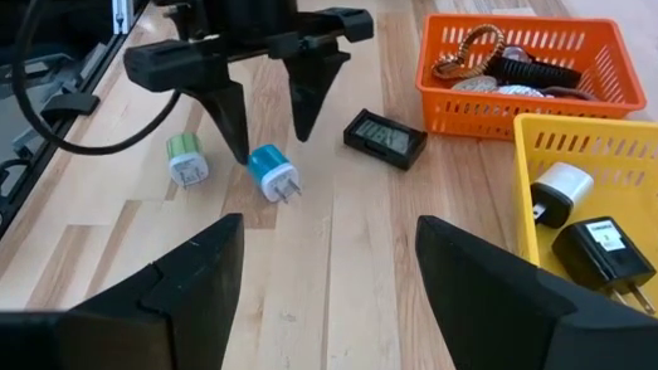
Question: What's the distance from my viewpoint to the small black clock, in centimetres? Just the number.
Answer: 34.1

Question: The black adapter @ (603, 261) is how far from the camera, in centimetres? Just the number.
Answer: 23.1

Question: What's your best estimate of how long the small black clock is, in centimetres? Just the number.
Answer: 6.4

